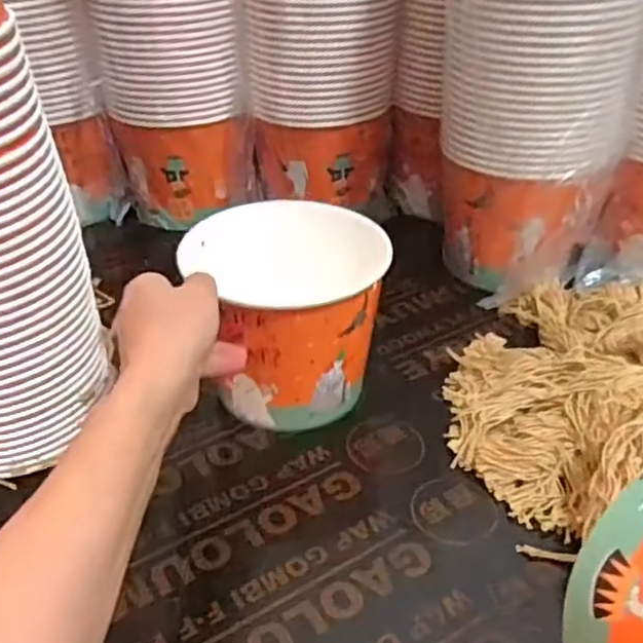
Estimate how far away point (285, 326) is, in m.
0.506
